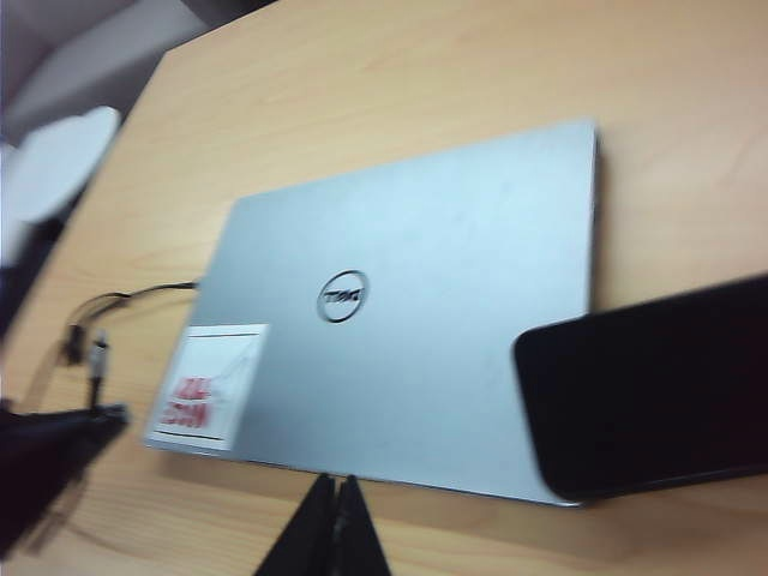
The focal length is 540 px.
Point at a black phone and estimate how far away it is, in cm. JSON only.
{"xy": [646, 395], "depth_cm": 23.3}
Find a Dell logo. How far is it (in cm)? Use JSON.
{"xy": [342, 294], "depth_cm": 37.0}
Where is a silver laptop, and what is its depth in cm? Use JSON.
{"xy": [369, 297], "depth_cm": 35.6}
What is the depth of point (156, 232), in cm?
60.3
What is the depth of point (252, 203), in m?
0.487
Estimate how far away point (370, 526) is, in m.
0.082
